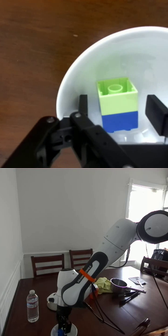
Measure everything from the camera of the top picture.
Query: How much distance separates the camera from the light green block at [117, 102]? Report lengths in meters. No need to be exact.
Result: 0.14 m
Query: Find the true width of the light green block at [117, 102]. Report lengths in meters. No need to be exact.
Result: 0.03 m
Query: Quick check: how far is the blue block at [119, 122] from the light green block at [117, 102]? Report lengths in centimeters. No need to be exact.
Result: 2 cm
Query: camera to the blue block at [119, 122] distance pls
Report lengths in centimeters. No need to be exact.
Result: 15 cm
